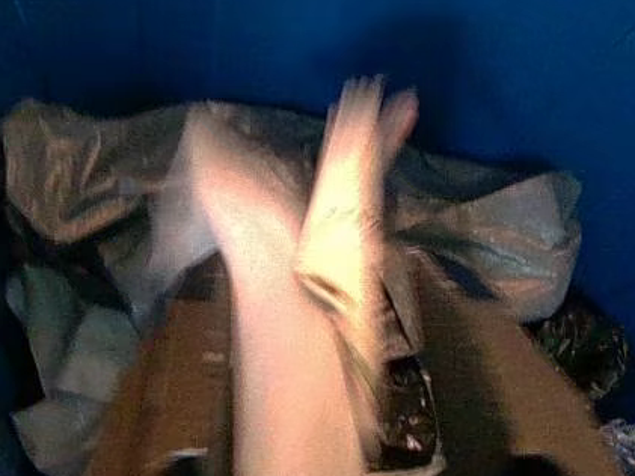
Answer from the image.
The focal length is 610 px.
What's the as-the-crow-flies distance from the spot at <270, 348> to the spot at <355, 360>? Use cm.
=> ~1.7 cm
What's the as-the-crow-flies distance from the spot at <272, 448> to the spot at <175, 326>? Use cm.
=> ~2.1 cm
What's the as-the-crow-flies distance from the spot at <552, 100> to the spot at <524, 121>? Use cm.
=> ~1.6 cm
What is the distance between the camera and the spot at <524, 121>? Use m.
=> ~0.271 m
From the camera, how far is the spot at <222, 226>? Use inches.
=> ~4.5 in
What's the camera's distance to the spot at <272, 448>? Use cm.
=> ~8.6 cm
